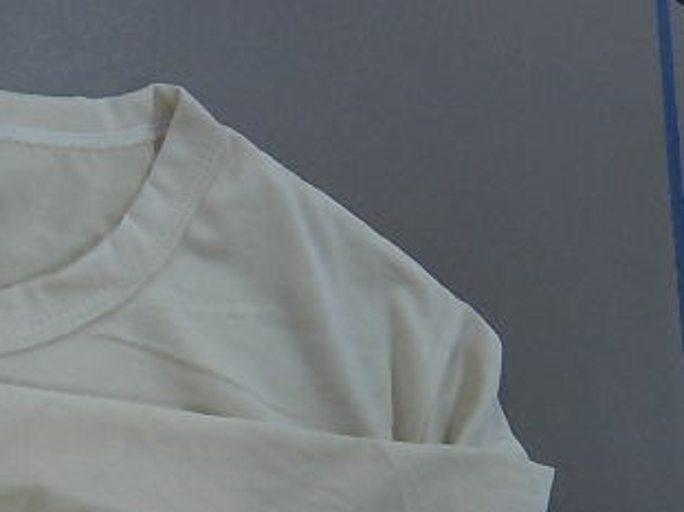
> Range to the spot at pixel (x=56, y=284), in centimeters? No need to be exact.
approximately 29 cm
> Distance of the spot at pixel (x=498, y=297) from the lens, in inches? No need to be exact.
approximately 16 in
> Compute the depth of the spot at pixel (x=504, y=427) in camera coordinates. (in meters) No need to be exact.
approximately 0.38 m
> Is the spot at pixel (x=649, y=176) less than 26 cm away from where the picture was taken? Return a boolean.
false
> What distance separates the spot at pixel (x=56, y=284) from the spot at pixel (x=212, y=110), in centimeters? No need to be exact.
approximately 9 cm
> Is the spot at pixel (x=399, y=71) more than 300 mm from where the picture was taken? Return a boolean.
true
